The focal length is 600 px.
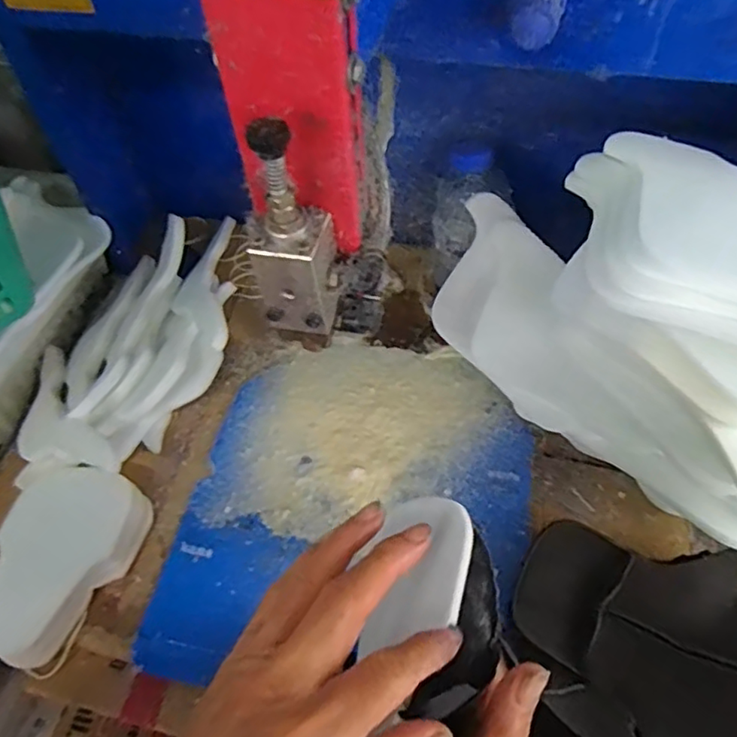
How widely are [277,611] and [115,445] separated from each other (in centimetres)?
34.4

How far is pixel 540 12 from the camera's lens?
337mm

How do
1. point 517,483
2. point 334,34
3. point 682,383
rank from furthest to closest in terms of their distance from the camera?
point 517,483
point 682,383
point 334,34

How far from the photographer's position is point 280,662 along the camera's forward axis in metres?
0.27

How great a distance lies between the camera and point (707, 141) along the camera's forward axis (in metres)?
0.53

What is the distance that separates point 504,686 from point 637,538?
27.2 centimetres

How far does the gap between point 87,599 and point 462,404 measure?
362 millimetres

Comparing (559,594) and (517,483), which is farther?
(517,483)

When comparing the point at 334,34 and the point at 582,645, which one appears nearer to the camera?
the point at 334,34

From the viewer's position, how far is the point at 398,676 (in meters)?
0.27

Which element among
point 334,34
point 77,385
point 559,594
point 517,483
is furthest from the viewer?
point 77,385

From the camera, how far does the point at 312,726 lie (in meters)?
0.25

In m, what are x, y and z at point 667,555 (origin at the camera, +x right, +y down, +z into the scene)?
(0.244, 0.150, 0.508)

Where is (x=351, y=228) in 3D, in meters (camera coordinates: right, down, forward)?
(-0.009, -0.075, 0.313)

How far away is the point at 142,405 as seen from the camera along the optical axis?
563 millimetres

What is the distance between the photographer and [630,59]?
15.22 inches

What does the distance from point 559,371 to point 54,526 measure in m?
0.45

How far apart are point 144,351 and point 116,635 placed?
253mm

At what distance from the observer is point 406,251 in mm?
690

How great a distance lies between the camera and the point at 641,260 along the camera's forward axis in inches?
16.92

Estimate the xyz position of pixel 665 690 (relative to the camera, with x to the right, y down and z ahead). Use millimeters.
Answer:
(200, 214, 427)

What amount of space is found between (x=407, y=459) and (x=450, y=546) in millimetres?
217

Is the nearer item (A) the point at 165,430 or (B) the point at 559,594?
(B) the point at 559,594
